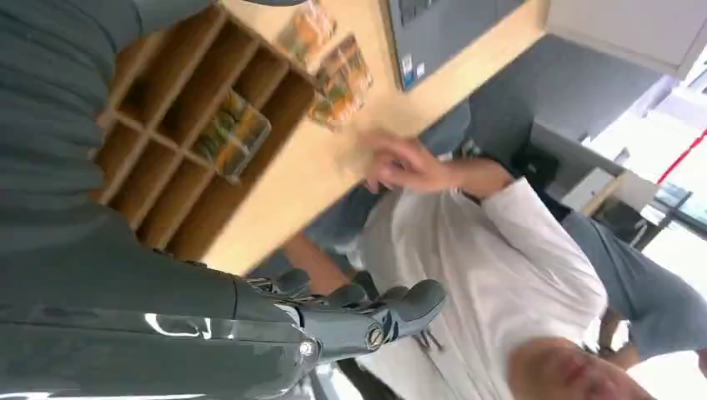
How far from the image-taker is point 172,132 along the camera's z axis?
27.8 cm

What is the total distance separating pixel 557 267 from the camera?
0.590m

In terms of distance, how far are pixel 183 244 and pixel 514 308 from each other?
0.512 metres

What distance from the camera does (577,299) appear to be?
0.575 meters

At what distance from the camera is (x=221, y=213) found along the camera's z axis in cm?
30.5

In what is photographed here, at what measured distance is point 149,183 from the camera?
27.5 centimetres

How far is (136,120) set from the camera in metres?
0.253

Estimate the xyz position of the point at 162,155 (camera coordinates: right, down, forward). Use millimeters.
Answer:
(-145, -36, 273)

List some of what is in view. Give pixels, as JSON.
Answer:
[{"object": "card", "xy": [234, 125]}]

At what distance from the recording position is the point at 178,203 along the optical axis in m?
0.295

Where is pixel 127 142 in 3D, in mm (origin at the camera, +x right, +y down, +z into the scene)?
(-163, -43, 257)

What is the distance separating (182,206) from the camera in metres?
0.292
